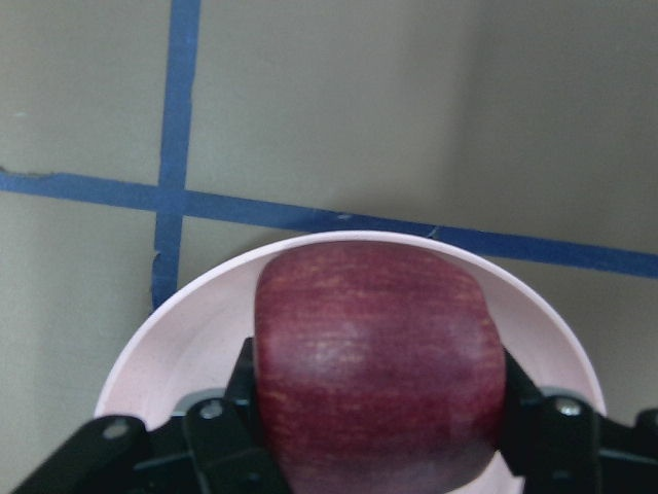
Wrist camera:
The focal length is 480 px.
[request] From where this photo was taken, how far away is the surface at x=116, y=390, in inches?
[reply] Looks like 7 inches.
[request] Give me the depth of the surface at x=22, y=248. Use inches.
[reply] Its depth is about 7 inches.
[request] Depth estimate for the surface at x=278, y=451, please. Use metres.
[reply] 0.12 metres.
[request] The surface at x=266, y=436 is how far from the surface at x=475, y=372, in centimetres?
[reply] Looks like 6 centimetres.
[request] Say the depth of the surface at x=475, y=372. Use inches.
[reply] 5 inches.
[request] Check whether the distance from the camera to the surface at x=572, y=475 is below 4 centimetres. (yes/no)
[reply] No
